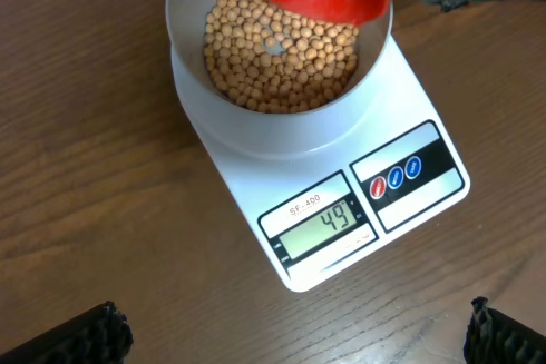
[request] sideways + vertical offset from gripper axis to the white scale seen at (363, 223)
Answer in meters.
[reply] 0.046 m right, 0.052 m down.
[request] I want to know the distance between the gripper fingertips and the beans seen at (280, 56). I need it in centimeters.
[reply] Around 18.1 cm.
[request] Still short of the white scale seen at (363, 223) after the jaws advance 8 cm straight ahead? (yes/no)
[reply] Yes.
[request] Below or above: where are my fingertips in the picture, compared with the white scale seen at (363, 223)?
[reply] Below.
